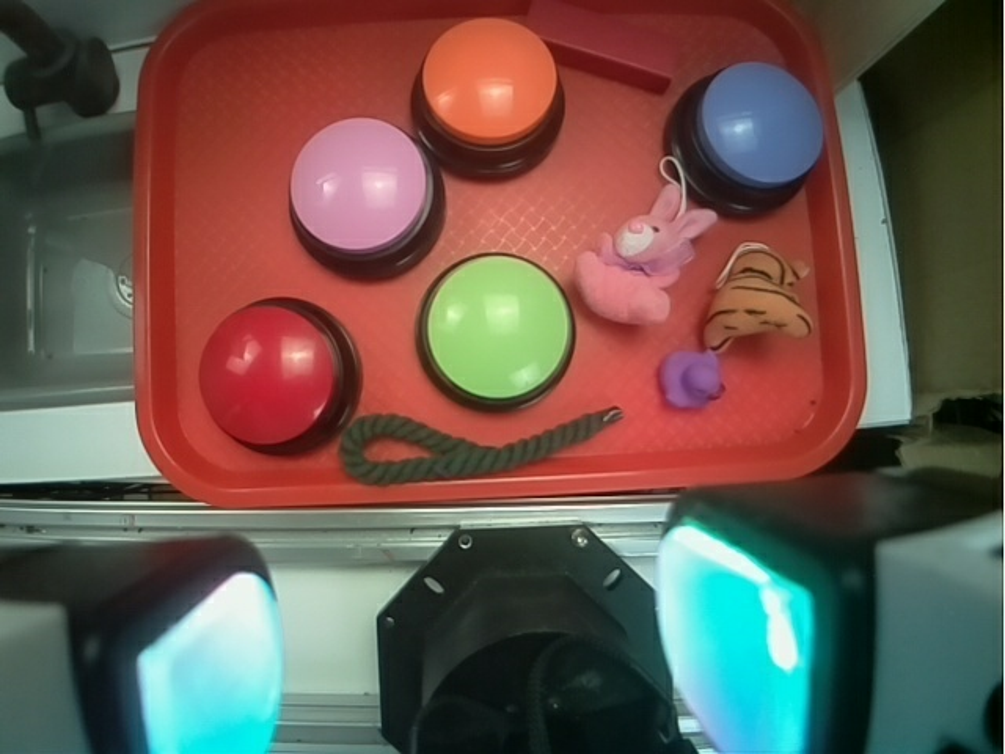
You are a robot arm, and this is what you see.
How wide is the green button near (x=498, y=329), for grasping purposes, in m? Just about 0.080 metres.
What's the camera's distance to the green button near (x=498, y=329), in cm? Its depth is about 26.4 centimetres.
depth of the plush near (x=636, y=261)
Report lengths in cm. The depth is 27.0 centimetres.
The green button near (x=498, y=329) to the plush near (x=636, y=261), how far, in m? Just about 0.081 metres.
